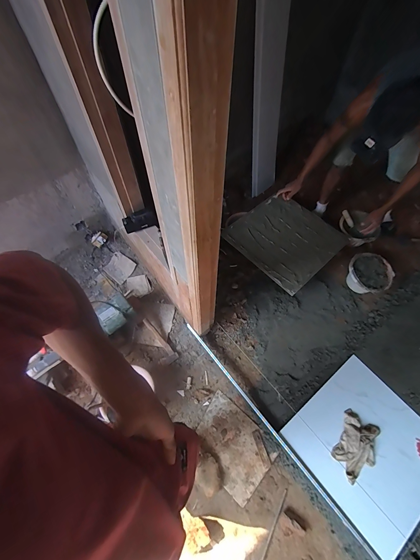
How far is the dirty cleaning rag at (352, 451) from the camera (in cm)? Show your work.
Opposite edges: (371, 423), (350, 484)
Real size: about 29.1 cm
Apparent size = sqrt((371 - 350)^2 + (484 - 423)^2) = 65 px
Focal length: about 260 px
Depth = focal length * real size / apparent size = 260 * 29.1 / 65 = 116.4 cm
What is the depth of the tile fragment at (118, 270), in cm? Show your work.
Opposite edges: (128, 258), (112, 279)
Real size: about 16.5 cm
Apparent size = sqrt((128 - 112)^2 + (279 - 258)^2) = 26 px
Depth = focal length * real size / apparent size = 260 * 16.5 / 26 = 165.0 cm
